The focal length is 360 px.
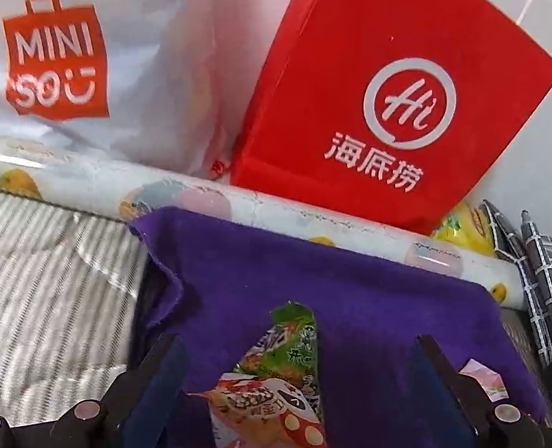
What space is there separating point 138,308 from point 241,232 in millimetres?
102

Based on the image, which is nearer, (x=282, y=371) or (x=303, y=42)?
(x=282, y=371)

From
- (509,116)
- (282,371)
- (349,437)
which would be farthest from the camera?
(509,116)

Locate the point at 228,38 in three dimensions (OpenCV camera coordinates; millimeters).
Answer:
(-50, -189, 334)

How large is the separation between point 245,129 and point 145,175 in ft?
0.420

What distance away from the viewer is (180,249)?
0.252m

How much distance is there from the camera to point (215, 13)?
31.5 cm

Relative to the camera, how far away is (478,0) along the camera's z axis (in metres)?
0.210

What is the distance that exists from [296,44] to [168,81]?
97mm

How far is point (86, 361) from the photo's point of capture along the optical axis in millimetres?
180

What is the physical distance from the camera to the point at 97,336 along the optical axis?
19.5 cm

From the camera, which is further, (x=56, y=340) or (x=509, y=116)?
(x=509, y=116)

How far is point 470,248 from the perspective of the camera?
1.290 feet

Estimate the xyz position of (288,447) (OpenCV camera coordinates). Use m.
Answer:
(0.004, 0.093, 0.132)

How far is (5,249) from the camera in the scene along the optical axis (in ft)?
0.670

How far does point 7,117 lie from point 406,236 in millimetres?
363

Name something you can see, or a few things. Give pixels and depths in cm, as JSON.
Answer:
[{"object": "purple towel", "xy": [366, 296], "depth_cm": 30.1}, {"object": "green snack packet", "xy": [290, 352], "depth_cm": 18.0}]

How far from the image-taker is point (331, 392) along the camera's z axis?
223 millimetres
